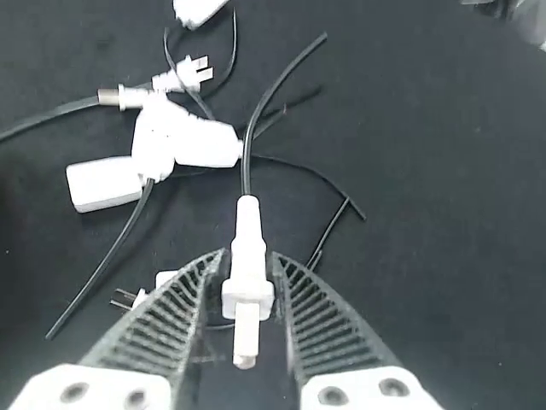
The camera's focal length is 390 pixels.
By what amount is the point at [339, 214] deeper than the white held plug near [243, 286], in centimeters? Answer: 20.2
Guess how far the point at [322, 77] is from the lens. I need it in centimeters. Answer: 35.9
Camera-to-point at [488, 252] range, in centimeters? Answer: 33.1
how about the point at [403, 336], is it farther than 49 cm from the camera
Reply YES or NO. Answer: NO
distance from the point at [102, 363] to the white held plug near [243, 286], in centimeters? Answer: 4.7
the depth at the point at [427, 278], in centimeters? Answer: 31.7
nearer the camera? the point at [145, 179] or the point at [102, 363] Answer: point at [102, 363]
